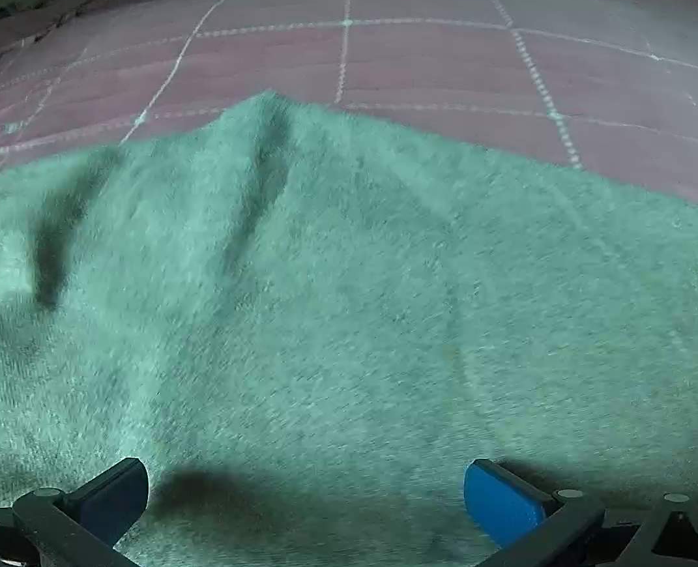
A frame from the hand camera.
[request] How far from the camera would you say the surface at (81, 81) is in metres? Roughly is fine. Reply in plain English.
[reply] Estimated at 0.44 m.
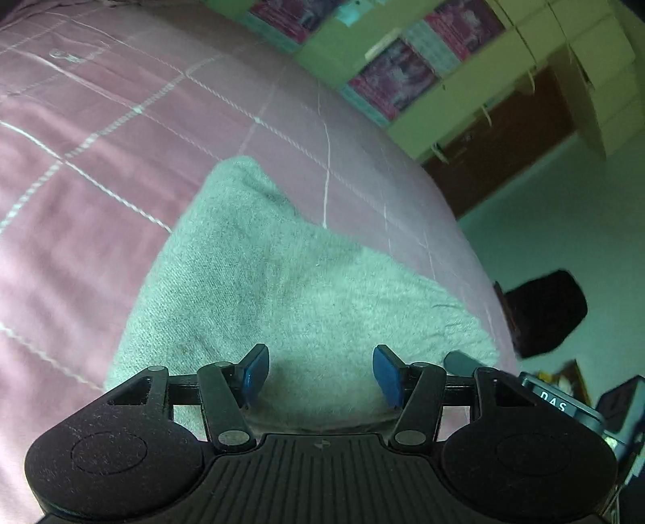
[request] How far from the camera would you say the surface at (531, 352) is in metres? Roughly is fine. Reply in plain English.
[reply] Estimated at 2.05 m.
